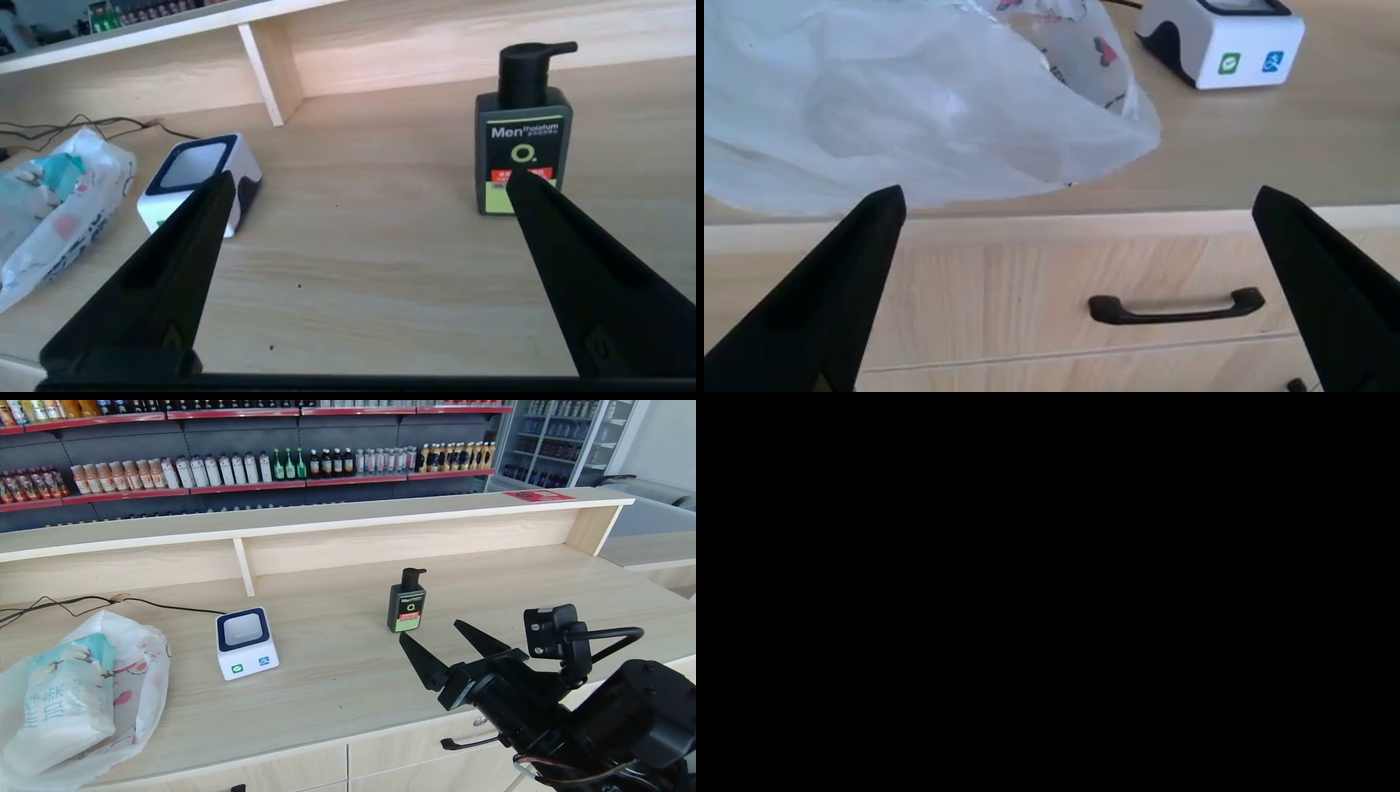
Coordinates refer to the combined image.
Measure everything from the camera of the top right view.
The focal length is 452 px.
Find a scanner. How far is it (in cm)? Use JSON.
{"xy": [1214, 24], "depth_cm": 32.4}
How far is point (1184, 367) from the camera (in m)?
0.36
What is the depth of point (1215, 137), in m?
0.30
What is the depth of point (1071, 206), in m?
0.23
